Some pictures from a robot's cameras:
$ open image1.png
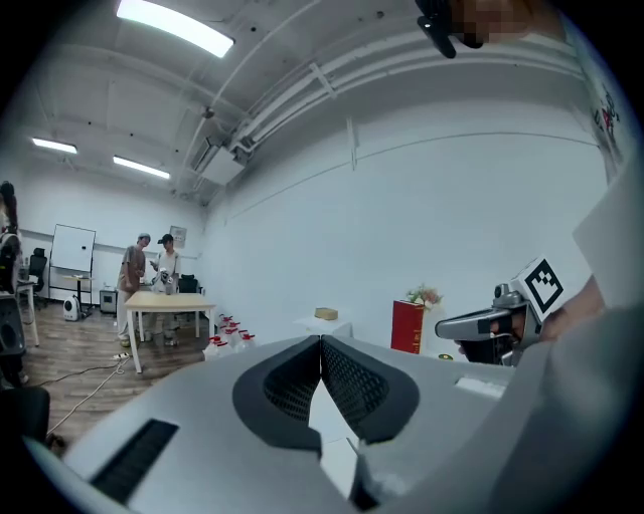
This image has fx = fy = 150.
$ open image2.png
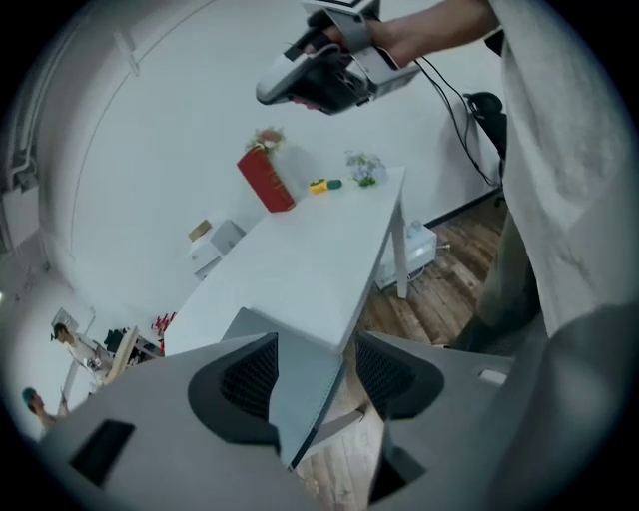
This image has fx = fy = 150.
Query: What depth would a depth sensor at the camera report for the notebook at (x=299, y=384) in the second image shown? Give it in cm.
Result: 14.1 centimetres.
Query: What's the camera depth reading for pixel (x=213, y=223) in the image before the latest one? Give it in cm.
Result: 315.4 centimetres.
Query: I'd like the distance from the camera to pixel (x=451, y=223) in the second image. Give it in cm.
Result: 110.7 centimetres.
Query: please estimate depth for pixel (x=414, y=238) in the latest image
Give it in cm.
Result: 87.3 centimetres.
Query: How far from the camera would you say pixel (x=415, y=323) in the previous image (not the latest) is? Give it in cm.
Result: 56.2 centimetres.
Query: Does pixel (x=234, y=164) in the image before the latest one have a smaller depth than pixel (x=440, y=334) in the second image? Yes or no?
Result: No.
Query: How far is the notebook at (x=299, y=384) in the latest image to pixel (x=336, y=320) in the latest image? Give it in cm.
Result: 9.2 centimetres.
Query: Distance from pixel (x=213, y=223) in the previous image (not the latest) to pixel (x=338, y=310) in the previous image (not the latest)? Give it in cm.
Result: 360.0 centimetres.
